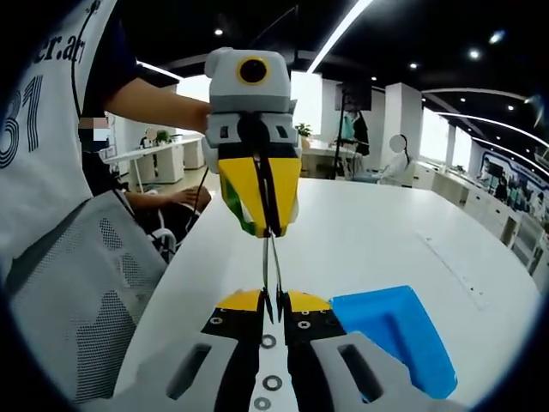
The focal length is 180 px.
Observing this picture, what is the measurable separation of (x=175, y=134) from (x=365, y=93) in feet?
14.195

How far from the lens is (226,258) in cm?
30.3

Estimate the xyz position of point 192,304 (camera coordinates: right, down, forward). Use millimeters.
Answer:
(-116, 130, 207)

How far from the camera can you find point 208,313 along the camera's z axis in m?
0.199

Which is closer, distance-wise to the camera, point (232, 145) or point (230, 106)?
point (232, 145)

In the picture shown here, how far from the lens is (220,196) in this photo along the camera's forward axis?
0.557 m

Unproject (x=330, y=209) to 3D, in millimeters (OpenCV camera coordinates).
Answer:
(157, -1, 507)

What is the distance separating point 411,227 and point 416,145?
4173 mm

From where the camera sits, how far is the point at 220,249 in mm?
326

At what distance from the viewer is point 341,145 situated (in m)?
2.219

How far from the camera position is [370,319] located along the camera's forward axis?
18.7 centimetres

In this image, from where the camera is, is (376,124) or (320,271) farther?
(376,124)

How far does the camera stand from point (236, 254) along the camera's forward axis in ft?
1.039

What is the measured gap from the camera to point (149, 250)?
9.67 inches

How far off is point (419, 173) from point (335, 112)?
90.61 inches

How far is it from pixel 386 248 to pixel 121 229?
50.6 cm

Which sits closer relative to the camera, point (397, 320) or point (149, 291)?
point (397, 320)
